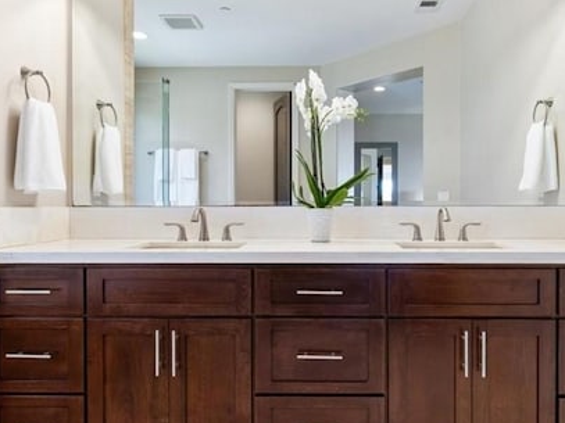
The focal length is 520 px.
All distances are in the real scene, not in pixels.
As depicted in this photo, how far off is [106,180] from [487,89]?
1.88 m

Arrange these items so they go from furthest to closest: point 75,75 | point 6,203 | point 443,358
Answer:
1. point 75,75
2. point 6,203
3. point 443,358

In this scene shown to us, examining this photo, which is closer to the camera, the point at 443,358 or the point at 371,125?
the point at 443,358

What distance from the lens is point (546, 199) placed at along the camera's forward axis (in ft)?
7.64

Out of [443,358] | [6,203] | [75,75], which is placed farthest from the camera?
[75,75]

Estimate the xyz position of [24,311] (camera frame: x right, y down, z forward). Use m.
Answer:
(-0.91, 0.36, 1.93)

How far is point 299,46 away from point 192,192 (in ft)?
2.86

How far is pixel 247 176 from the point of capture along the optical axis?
8.26 ft

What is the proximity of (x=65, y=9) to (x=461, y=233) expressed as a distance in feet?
7.02

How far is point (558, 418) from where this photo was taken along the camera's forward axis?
1.75m

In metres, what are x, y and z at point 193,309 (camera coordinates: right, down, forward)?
(-0.31, 0.35, 1.86)

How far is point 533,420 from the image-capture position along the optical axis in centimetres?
176

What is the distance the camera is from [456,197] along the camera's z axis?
7.86 ft

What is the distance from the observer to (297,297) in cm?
184

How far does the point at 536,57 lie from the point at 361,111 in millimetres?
861

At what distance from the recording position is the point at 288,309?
184 cm

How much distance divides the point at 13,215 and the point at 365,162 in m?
1.51

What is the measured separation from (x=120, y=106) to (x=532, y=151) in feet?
6.50

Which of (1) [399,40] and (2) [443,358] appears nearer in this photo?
(2) [443,358]

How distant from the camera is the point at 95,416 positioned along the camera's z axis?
1907 mm

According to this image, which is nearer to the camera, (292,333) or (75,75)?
(292,333)

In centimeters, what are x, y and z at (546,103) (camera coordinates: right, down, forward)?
(124, -51, 233)

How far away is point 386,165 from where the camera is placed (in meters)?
2.42
